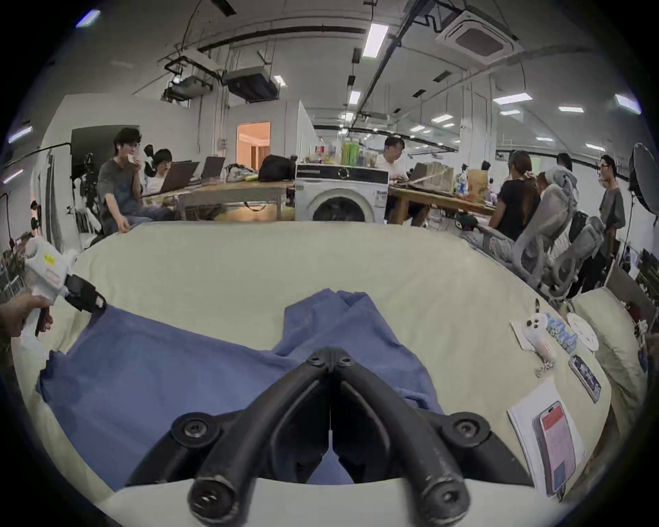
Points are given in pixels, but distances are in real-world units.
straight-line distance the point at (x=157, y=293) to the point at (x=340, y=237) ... 60.1 centimeters
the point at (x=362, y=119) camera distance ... 653.5 centimeters
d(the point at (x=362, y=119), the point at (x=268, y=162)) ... 782.5 centimeters
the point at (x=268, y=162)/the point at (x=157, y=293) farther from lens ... the point at (x=268, y=162)
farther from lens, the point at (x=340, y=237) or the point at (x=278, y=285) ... the point at (x=340, y=237)
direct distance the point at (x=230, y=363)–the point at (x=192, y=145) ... 651.0 centimeters
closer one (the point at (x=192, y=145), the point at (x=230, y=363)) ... the point at (x=230, y=363)
